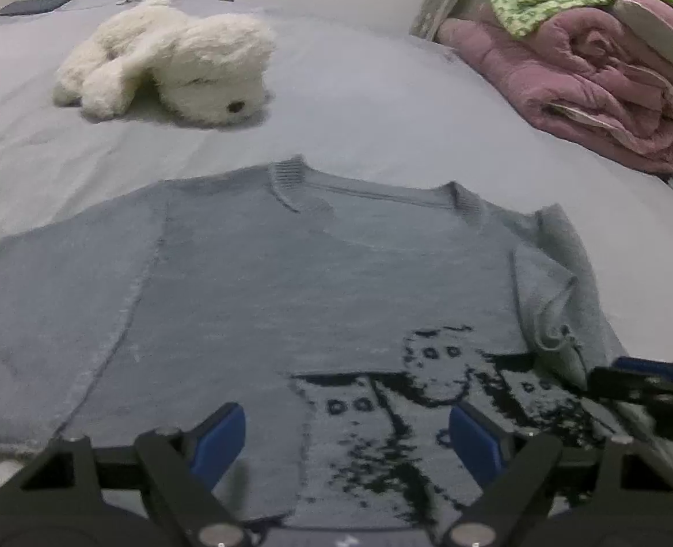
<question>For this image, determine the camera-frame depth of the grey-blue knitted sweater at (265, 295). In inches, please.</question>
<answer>9.9 inches, roughly.</answer>
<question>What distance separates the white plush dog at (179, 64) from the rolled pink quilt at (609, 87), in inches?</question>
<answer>They're about 31.6 inches apart.</answer>
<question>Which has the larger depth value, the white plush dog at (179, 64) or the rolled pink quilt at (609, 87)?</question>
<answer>Probably the rolled pink quilt.</answer>
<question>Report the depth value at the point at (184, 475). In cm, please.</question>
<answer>I'd say 7.2 centimeters.</answer>
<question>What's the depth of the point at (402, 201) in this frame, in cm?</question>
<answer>Close to 37.0 centimeters.</answer>
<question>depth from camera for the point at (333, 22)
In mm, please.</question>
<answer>I'd estimate 1089 millimeters.</answer>
